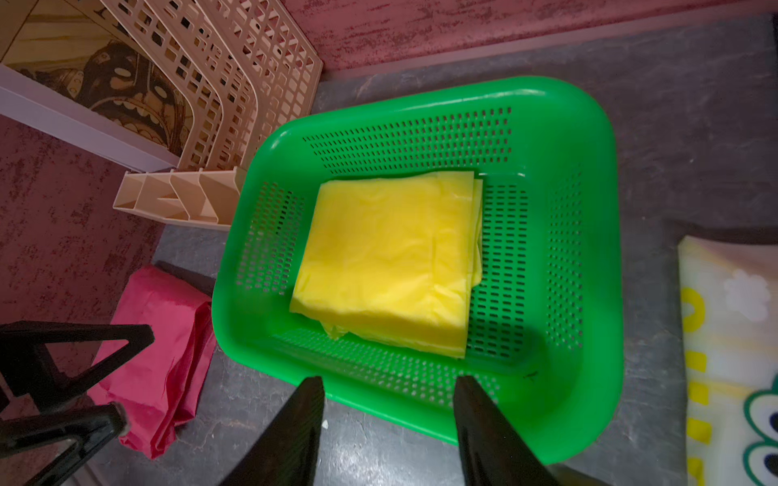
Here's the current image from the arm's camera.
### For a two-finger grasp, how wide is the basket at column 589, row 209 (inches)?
11 inches

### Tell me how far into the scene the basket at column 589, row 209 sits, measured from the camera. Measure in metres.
0.19 metres

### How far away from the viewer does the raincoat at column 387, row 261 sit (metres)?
0.32 metres

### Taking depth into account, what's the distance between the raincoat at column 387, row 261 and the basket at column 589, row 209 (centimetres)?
19 centimetres

